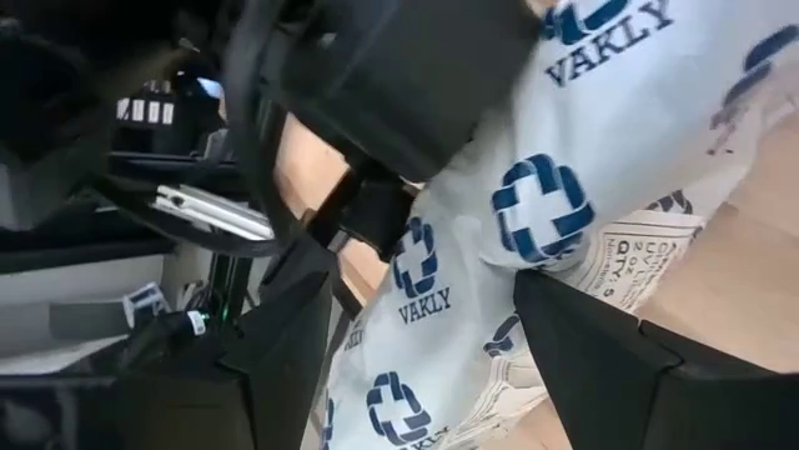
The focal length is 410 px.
How big is the sideways gap from the hand to the pouch at column 499, row 250, and which way, in cm?
=> 1.4 cm right
State the up/down offset of the pouch at column 499, row 250 from the gripper's pointing line in the tool frame. Use cm.
=> 1.5 cm up
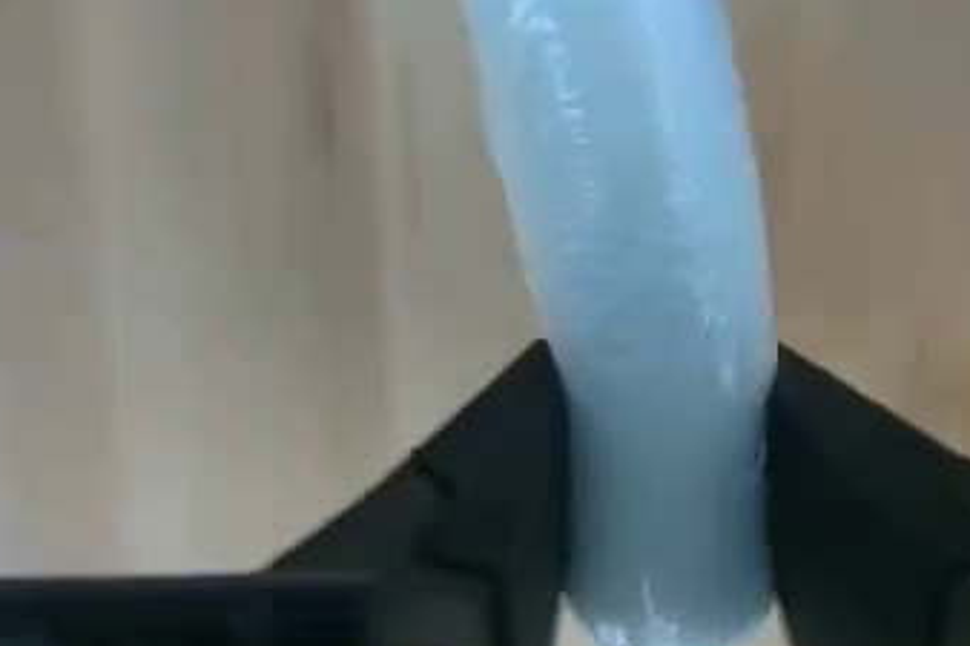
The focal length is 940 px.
How big is the sideways gap from the hand to the pale cylindrical roll at column 624, row 236, and which way, in cm?
=> 0.8 cm left
State the up/down offset of the pale cylindrical roll at column 624, row 236 from the gripper's pointing line in the tool frame. Use cm.
=> 2.4 cm up
